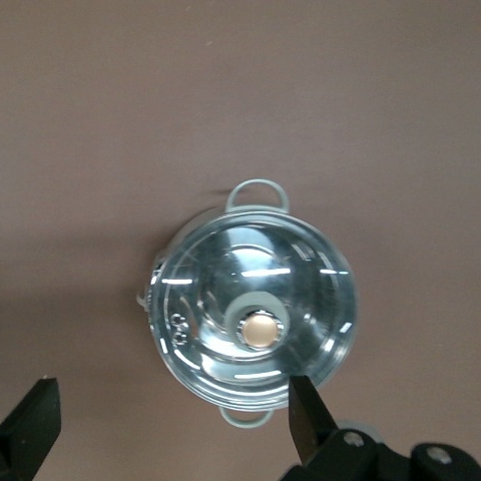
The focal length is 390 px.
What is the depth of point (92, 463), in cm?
61.9
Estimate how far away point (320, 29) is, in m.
0.532
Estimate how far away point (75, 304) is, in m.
0.586
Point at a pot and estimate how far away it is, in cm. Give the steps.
Position in the image: (250, 301)
Endpoints: (174, 376), (326, 239)
Apparent span = √((326 - 174)² + (376 - 239)²) = 205 px
Physical span ≈ 24.0 cm
Depth = focal length · physical span / apparent span = 390 · 24.0 / 205 = 45.7 cm
